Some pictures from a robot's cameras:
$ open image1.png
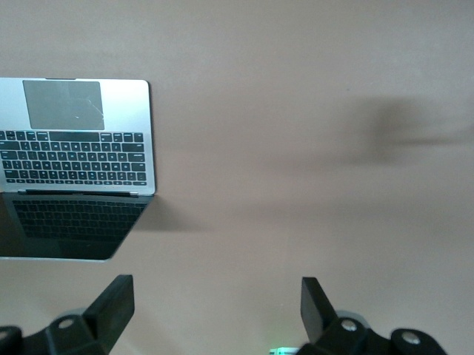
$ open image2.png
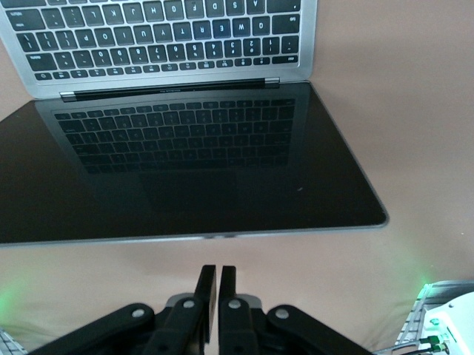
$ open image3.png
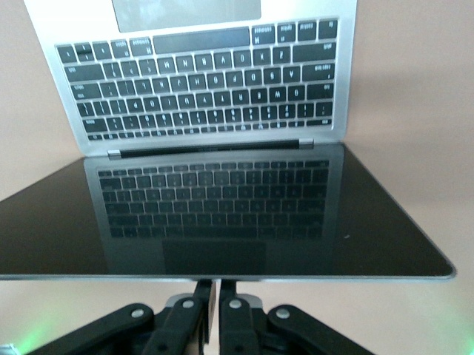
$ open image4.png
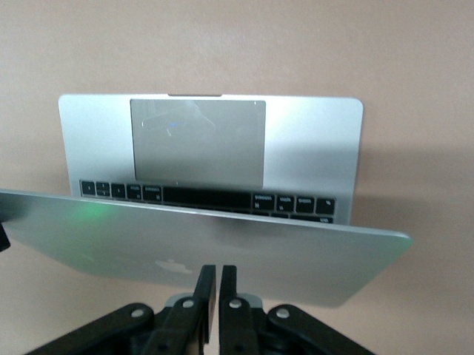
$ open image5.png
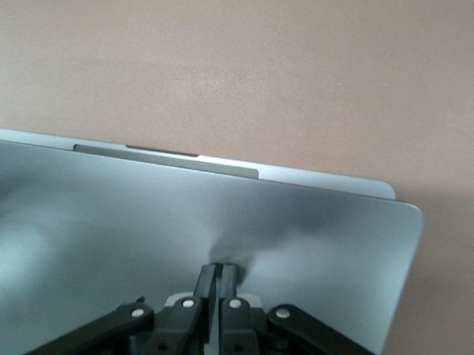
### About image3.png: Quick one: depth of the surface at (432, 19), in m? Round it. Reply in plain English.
Approximately 0.26 m.

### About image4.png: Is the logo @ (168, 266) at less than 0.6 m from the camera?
yes

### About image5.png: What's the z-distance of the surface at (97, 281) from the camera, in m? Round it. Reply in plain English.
Approximately 0.15 m.

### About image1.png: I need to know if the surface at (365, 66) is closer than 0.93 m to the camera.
yes

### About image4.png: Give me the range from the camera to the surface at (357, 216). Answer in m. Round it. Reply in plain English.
About 0.28 m from the camera.

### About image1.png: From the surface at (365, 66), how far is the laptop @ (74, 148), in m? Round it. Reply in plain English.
0.54 m or so.

